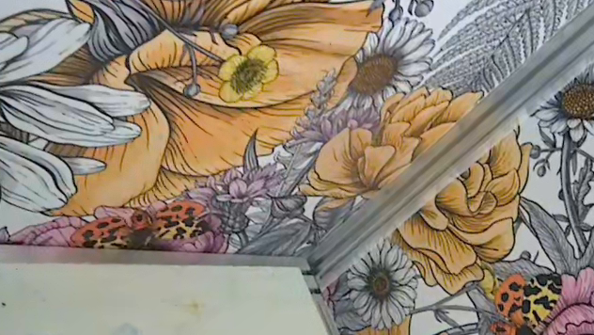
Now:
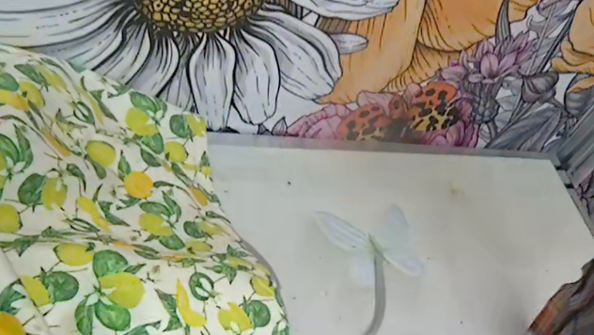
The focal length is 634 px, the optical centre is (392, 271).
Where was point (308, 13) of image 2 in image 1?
[36, 139]
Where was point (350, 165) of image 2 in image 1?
[79, 281]
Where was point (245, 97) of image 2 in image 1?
out of view
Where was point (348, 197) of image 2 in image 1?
[74, 316]
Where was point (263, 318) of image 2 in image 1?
out of view
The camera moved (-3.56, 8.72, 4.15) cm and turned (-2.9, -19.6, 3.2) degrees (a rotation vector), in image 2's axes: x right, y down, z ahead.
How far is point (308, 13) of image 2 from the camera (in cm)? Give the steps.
Same point in image 1: (36, 139)
Lens distortion: small, but non-square pixels can throw off triangulation
Depth ~ 53.8 cm
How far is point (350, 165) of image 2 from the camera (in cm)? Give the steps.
Same point in image 1: (79, 281)
Lens distortion: small, but non-square pixels can throw off triangulation
Depth ~ 65.1 cm
